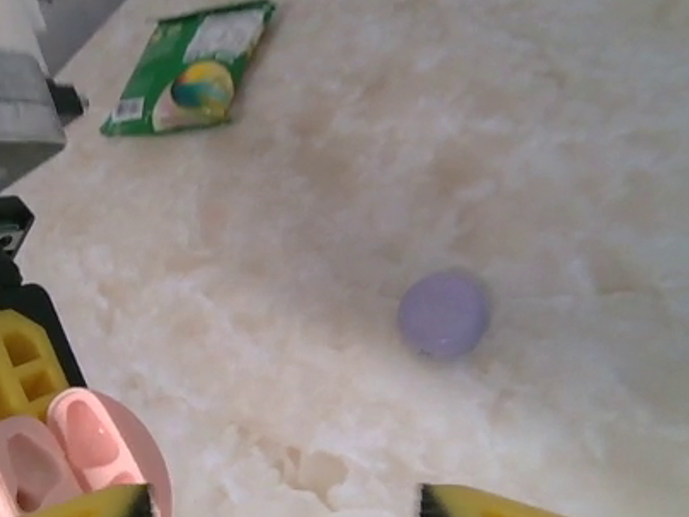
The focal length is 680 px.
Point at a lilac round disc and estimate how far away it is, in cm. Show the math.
Position in the image: (443, 312)
Endpoints: (403, 336), (488, 294)
Apparent span = √((488 − 403)² + (336 − 294)²) = 95 px
Physical span ≈ 5.2 cm
Distance = focal length × physical span ÷ apparent span = 680 × 5.2 ÷ 95 = 37.2 cm
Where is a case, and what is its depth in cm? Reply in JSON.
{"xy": [53, 463], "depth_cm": 17.0}
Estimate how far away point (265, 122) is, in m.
0.553
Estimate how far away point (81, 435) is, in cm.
17.5
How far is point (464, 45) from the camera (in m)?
0.515
